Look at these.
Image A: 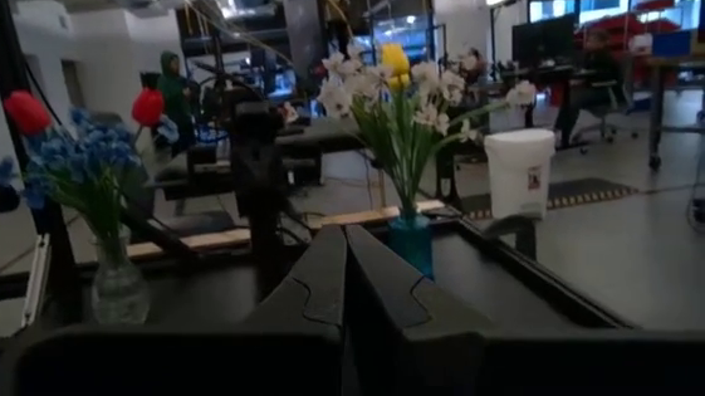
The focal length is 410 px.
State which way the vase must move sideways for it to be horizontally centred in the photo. right
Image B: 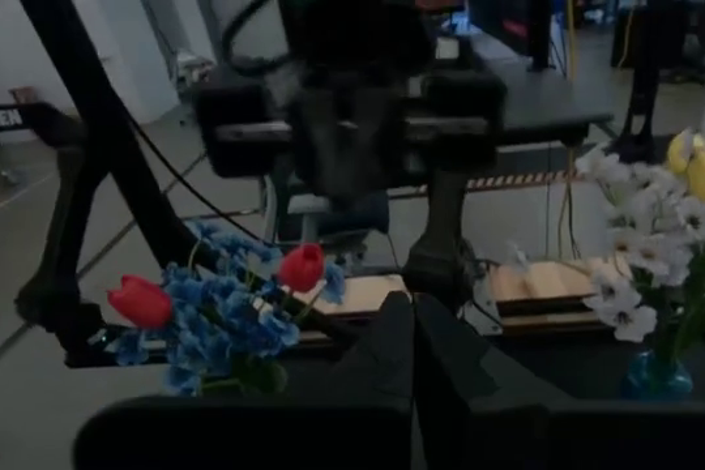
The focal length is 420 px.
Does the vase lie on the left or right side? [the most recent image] right
